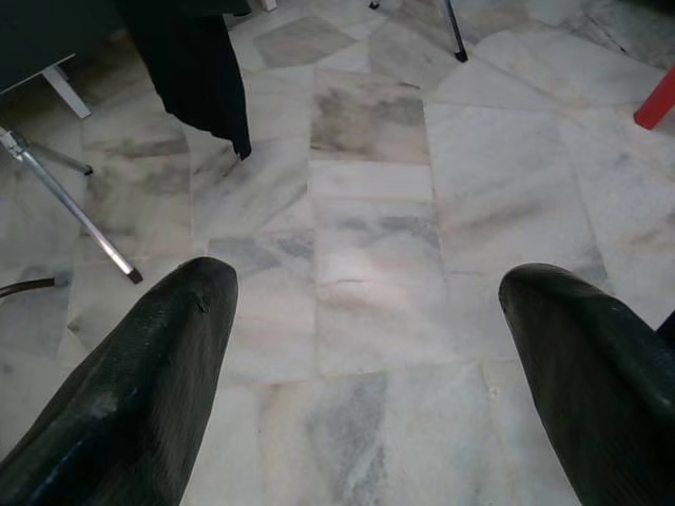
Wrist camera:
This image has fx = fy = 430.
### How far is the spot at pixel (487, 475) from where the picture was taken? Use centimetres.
69.0cm

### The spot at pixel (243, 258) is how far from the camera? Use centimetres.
92.9cm

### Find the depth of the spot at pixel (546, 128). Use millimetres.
1001mm

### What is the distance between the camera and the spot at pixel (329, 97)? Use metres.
1.134m

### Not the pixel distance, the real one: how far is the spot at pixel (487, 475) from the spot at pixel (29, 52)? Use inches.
50.6in

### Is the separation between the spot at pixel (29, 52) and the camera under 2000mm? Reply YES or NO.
YES

